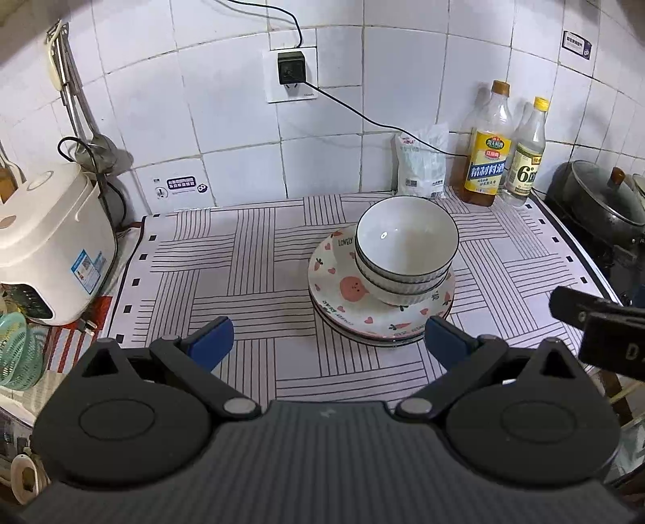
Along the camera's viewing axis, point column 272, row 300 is 42 centimeters out.
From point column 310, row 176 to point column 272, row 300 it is 26 centimeters.
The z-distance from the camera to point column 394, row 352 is 36 centimeters.
